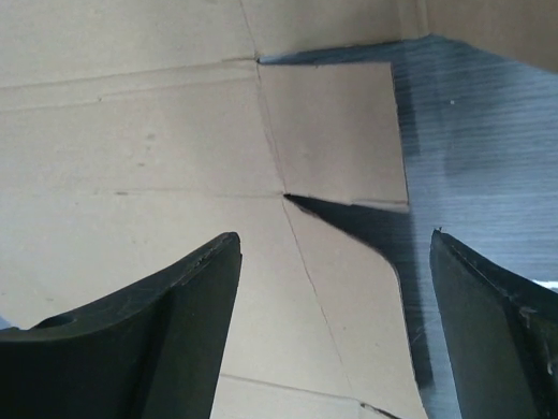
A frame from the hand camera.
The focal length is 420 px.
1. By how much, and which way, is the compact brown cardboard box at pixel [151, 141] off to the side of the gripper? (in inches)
It's 3.4 in left.
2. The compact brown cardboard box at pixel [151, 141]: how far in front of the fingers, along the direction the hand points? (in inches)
Around 2.5 in forward.
